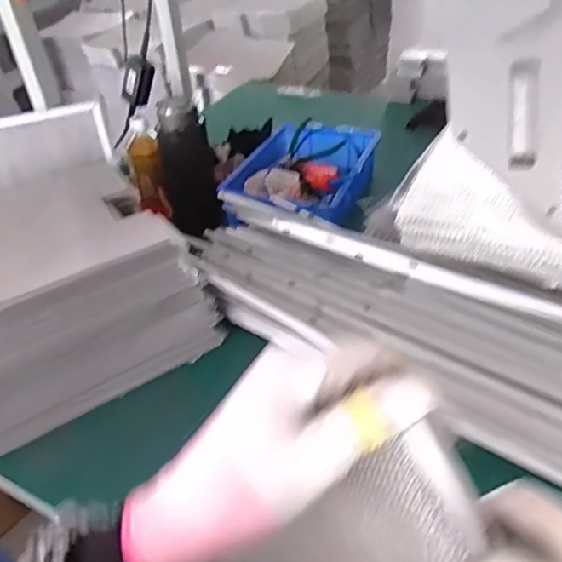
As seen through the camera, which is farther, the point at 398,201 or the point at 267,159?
the point at 267,159

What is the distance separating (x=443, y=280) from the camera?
0.65 m

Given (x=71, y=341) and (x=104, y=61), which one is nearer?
(x=71, y=341)

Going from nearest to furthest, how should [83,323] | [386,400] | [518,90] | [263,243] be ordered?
[386,400], [518,90], [83,323], [263,243]

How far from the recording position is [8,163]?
3.272 feet

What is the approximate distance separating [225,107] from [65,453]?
1.16m

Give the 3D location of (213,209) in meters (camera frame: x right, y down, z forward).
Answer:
(-0.138, -0.146, 1.080)

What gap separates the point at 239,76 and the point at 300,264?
146.5 centimetres

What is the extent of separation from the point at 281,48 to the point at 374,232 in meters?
1.43

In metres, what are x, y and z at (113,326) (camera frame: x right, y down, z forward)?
(-0.199, 0.054, 0.631)

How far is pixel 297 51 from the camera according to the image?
6.587 ft

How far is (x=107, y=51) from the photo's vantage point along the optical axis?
2.47 meters

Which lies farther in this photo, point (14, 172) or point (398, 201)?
point (14, 172)

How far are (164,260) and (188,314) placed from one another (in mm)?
89

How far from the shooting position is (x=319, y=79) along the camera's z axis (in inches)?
93.13

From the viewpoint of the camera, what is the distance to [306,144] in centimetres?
108.6

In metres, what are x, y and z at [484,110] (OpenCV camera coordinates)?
(0.120, -0.100, 0.313)

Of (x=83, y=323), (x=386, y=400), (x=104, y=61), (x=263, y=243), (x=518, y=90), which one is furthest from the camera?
(x=104, y=61)

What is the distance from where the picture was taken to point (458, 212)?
580mm

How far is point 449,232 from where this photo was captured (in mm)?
566

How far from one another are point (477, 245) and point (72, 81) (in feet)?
8.24

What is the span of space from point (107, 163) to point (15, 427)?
0.50 metres

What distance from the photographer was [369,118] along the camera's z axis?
56.16 inches
